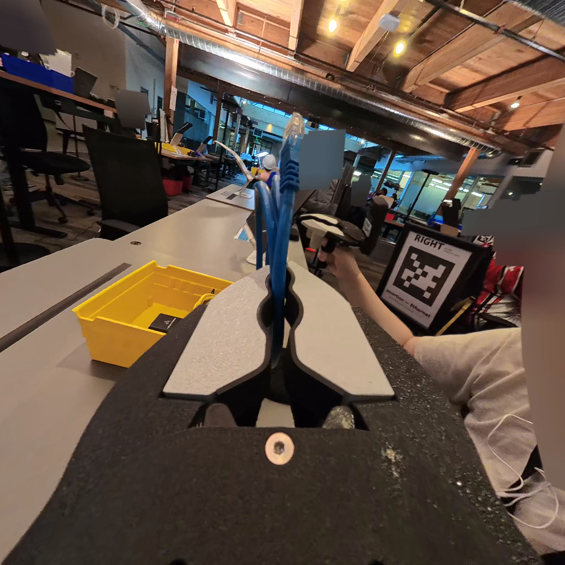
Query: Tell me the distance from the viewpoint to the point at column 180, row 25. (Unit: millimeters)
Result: The point at column 180, row 25 sits about 4435 millimeters away.
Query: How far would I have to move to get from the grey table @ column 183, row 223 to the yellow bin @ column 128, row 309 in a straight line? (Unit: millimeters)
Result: About 863 millimeters apart.
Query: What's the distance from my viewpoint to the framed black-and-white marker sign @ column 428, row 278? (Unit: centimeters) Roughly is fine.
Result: About 76 centimeters from the camera.
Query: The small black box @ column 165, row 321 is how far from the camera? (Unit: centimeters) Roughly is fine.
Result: Depth: 48 centimeters.
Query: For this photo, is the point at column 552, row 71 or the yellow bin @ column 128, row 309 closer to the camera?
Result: Going with the yellow bin @ column 128, row 309.
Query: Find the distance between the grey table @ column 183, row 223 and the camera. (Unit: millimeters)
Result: Estimated at 1218 millimeters.
